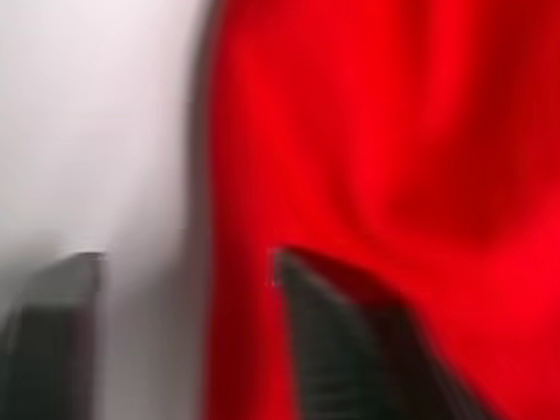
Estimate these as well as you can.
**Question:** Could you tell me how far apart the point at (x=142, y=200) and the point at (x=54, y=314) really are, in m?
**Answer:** My estimate is 0.04 m.

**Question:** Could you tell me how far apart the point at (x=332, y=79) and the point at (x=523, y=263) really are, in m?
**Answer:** My estimate is 0.04 m.

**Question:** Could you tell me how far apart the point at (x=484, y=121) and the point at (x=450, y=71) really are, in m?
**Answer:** My estimate is 0.01 m.

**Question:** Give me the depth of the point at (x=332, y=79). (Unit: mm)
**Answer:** The point at (x=332, y=79) sits about 123 mm away.

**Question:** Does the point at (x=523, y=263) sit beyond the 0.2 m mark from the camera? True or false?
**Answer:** False.

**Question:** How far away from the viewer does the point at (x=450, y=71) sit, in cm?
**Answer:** Looks like 13 cm.

